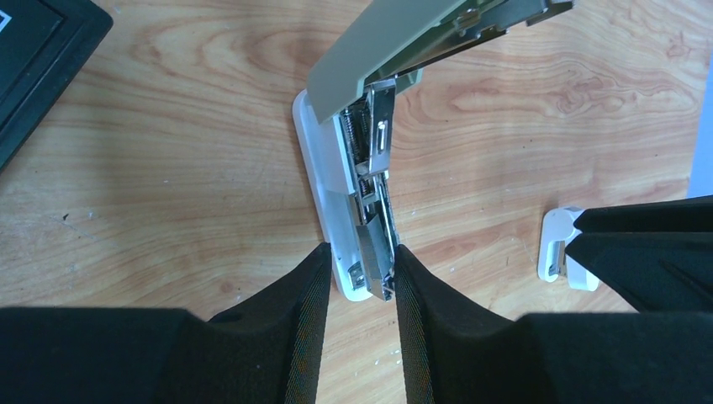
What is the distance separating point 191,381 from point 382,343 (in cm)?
18.9

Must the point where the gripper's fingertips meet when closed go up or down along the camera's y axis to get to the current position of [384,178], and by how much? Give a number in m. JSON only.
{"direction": "up", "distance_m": 0.030}

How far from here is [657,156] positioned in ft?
1.467

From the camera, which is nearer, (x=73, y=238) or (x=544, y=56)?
(x=73, y=238)

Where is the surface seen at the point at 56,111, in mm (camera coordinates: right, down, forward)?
(-95, -29, 111)

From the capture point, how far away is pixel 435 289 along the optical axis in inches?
3.76

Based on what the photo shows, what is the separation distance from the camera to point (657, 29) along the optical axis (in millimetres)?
383

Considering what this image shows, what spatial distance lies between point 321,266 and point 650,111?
469mm

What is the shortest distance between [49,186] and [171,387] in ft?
0.382

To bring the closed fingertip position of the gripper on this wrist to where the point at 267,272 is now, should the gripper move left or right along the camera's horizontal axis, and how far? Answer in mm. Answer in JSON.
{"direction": "left", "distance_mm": 42}

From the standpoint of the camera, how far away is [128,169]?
12.5 cm

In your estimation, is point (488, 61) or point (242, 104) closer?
point (242, 104)

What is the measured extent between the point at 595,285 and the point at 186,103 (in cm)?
31.0

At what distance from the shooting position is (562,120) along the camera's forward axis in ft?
0.967

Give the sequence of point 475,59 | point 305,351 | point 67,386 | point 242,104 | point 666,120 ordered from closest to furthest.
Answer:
point 67,386 → point 305,351 → point 242,104 → point 475,59 → point 666,120

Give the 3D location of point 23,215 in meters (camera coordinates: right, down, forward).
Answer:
(-0.104, 0.003, 0.111)

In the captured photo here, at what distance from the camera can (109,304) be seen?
12.8 centimetres

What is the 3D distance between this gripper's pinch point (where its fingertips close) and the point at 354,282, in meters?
0.036

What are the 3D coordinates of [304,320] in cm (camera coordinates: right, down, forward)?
(-1.3, 2.5, 8.1)

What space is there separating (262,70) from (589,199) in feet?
1.095

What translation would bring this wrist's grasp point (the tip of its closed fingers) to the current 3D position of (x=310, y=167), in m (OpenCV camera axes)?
(-0.022, -0.035, 0.009)

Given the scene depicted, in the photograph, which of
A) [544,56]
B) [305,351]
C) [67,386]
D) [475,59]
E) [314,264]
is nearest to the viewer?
[67,386]

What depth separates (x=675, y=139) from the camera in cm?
47.9

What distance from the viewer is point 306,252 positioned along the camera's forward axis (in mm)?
172

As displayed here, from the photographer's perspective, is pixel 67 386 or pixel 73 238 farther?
pixel 73 238

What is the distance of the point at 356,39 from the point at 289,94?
2.36 inches

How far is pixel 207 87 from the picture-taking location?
0.135m
